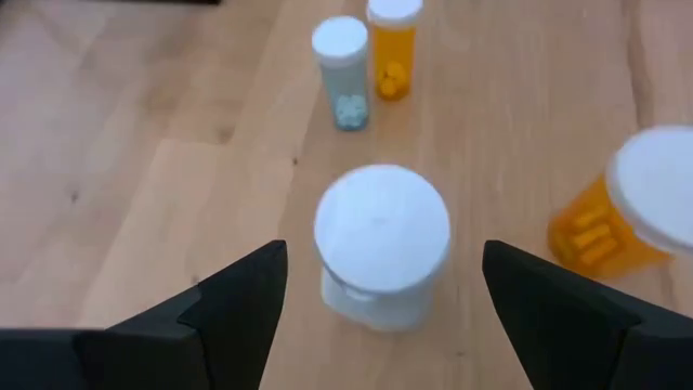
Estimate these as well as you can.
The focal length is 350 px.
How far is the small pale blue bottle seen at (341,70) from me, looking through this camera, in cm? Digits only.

16.3

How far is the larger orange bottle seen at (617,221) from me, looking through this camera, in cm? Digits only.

12.2

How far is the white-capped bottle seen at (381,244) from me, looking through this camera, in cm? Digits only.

9.5

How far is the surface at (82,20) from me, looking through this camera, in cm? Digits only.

28.0

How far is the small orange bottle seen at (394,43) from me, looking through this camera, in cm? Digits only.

17.6

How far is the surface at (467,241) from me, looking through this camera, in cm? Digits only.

17.7

